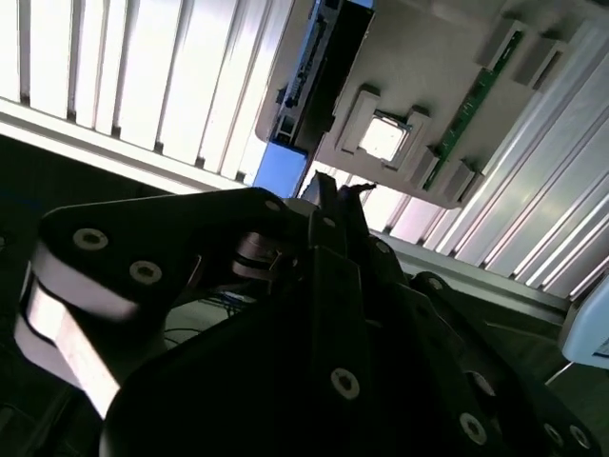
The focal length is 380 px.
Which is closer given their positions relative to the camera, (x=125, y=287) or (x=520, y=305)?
(x=125, y=287)

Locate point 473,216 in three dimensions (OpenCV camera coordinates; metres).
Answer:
(0.171, -0.010, 0.377)

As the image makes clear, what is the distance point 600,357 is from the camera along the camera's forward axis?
1.391 feet

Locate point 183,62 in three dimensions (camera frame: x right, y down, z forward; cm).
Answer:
(-9.9, -13.5, 30.9)

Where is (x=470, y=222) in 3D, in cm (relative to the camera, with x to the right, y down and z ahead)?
(17.0, -0.4, 38.0)

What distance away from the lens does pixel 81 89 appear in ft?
1.060

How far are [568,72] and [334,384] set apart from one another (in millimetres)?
353

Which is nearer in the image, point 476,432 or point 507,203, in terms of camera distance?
point 476,432

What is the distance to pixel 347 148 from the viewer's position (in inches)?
12.88

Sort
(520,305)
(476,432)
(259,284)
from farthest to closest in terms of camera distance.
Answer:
(520,305) → (259,284) → (476,432)

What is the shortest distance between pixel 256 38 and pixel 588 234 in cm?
37.6

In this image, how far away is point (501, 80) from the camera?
30.1cm

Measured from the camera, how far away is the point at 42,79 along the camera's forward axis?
31.9 centimetres

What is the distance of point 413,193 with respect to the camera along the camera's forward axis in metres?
0.358

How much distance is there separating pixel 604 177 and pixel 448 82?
18.5 centimetres

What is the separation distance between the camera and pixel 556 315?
44.4 cm

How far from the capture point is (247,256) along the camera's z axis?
0.108m

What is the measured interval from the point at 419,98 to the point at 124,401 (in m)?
0.313

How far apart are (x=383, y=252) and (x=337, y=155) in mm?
227

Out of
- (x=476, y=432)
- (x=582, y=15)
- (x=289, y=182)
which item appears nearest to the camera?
(x=476, y=432)

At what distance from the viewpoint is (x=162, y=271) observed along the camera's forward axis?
7.4 cm

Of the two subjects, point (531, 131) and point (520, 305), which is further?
point (520, 305)

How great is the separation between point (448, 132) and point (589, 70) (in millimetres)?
119
